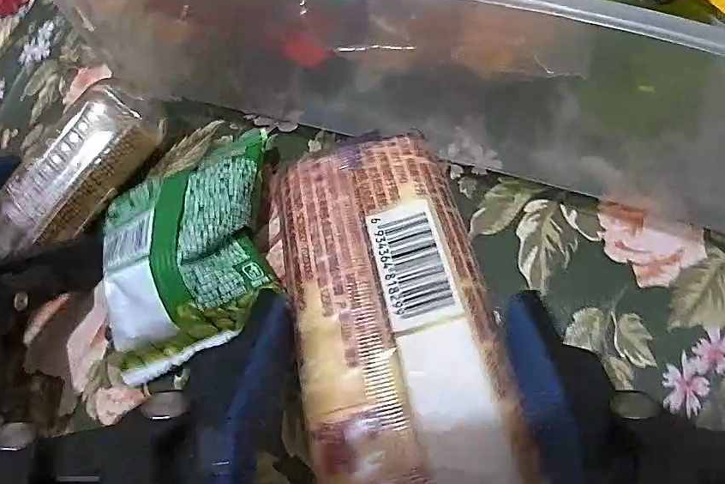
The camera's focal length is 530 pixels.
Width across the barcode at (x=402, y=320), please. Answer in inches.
0.6in
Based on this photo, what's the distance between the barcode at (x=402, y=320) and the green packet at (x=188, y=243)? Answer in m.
0.058m
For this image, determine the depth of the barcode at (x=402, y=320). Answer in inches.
3.9in
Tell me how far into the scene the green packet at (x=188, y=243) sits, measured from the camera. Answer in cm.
12.2cm
